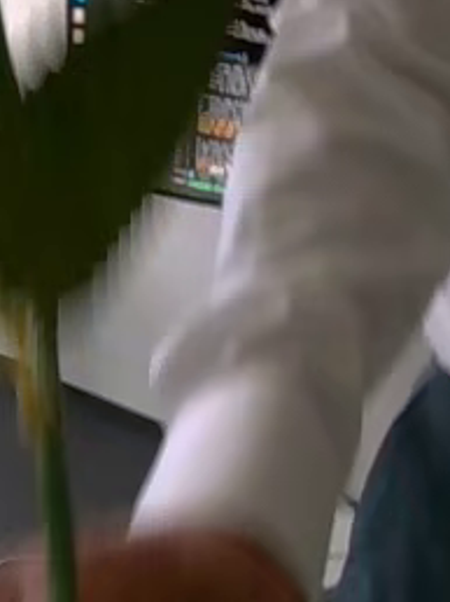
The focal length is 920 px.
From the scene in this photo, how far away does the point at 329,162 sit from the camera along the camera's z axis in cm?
34.4

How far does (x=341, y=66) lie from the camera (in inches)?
14.47

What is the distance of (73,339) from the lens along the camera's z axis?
9.187ft

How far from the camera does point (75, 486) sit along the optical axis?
2306mm

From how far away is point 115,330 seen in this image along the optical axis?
2681 mm

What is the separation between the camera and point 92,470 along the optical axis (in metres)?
2.394

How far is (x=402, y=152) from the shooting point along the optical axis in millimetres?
352

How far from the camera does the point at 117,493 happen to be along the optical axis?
2.285 m
